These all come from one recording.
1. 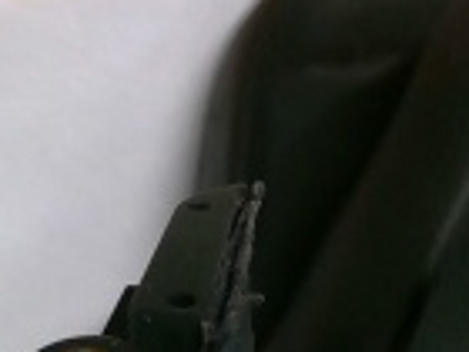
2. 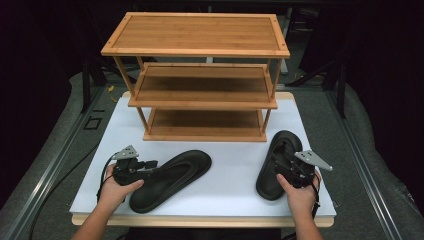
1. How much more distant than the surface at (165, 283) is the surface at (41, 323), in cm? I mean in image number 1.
Along the optical axis, the surface at (41, 323) is offset behind the surface at (165, 283) by 7.8cm.
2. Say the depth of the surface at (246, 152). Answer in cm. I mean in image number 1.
In camera coordinates, the surface at (246, 152) has a depth of 18.7cm.
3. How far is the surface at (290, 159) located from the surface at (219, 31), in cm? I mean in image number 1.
The direct distance between the surface at (290, 159) and the surface at (219, 31) works out to 5.3cm.
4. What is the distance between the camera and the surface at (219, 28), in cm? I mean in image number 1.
From where the picture was taken, the surface at (219, 28) is about 22.1cm away.
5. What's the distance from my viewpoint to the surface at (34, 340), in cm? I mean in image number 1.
The camera's distance to the surface at (34, 340) comes out to 15.5cm.
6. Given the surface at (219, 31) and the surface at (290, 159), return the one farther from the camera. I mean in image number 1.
Between the surface at (219, 31) and the surface at (290, 159), the one lying at greater depth is the surface at (219, 31).
